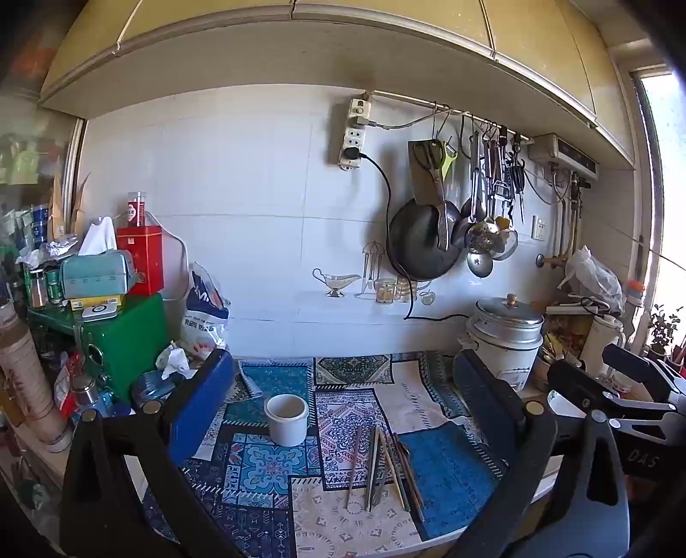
Estimate the true distance between the spot at (498, 384) and the spot at (417, 307). (in centimeters) Format: JSON
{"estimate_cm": 72}
How far is the spot at (147, 216) from me, looking through this camera (centimeters)? Format: JSON
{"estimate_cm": 60}
camera distance: the spot at (417, 307) less than the spot at (498, 384)? Format: JSON
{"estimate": false}
What is the depth value of the spot at (362, 445) (centimeters)? Format: JSON
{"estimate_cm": 50}
